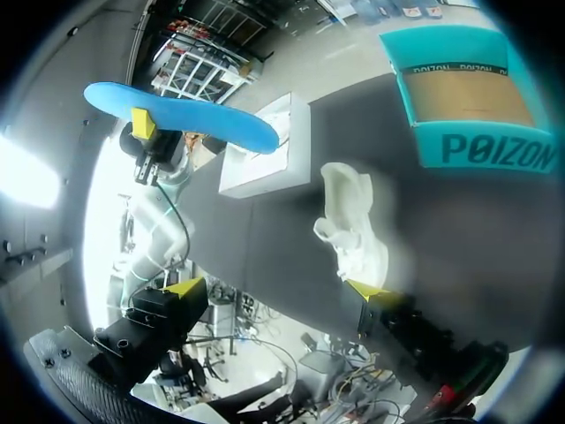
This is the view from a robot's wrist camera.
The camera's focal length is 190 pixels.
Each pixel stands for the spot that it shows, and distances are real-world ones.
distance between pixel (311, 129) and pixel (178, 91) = 394.4 centimeters.
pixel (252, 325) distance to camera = 172.1 centimeters.
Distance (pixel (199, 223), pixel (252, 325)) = 130.5 centimeters.
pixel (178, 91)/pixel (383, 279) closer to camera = Pixel (383, 279).
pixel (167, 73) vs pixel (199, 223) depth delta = 150.7 centimeters.
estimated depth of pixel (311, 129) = 54.6 centimeters.
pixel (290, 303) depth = 49.5 centimeters.
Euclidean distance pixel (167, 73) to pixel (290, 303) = 453.7 centimeters.
